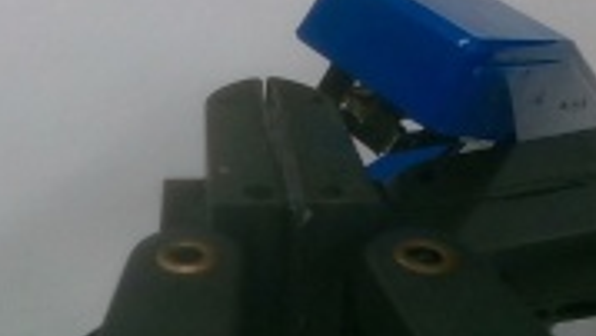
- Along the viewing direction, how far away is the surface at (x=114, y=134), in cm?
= 19.7
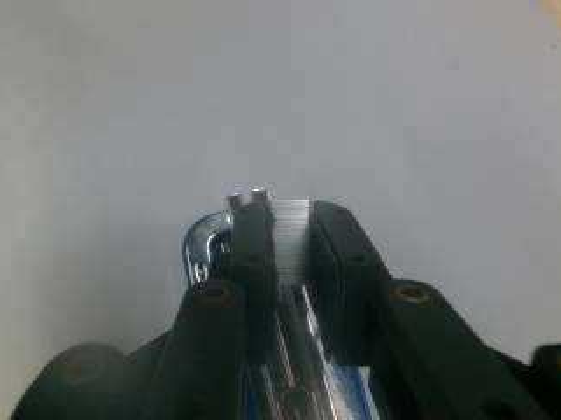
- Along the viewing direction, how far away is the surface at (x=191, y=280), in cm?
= 14.1
